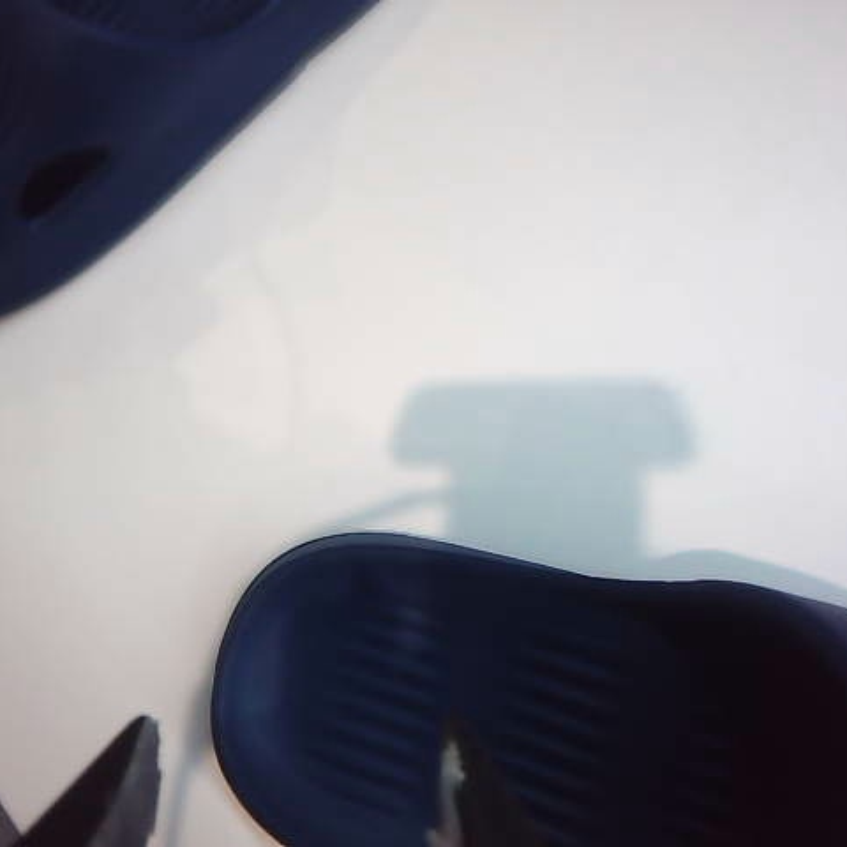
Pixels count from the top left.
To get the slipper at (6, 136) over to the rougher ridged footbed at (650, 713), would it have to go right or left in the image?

right

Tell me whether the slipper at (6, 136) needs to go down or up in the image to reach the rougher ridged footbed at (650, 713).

down

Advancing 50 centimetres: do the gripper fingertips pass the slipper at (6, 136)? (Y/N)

Y

